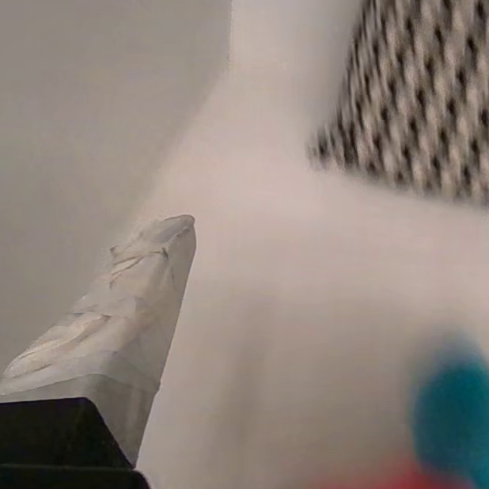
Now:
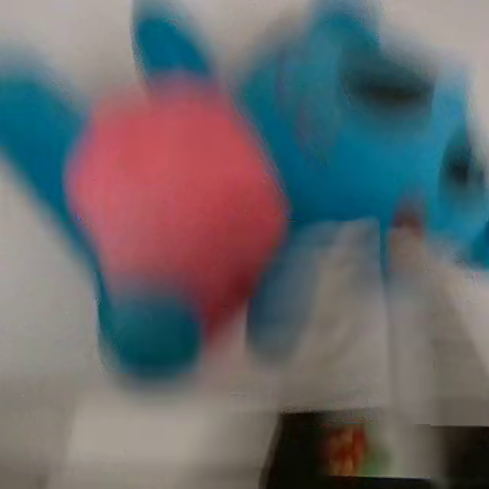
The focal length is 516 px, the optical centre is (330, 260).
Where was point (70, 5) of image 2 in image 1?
[210, 243]
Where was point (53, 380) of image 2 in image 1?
out of view
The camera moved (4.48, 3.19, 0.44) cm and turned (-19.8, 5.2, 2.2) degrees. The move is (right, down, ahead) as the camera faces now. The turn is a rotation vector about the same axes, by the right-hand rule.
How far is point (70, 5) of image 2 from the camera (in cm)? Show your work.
In image 1: (210, 243)
Lens distortion: small
Without the rotation = (210, 243) rotated by (19.8, -5.2, -2.2) degrees = (144, 58)
Disparity in x = 144 - 70 = 74 px
Pixels from centre = 144 - 330 = -186 px
Depth = (focal length · move right - pixels from centre · move ahead) / disparity = (516 · 4.48 - (-186) · 0.44) / 74 = (2311.68 - (-81.84)) / 74 = 2393.52 / 74 = 32.3 cm
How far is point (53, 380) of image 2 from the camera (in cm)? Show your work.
In image 1: out of view, so can't triangulate
Estimated depth ≈ 21.0 cm
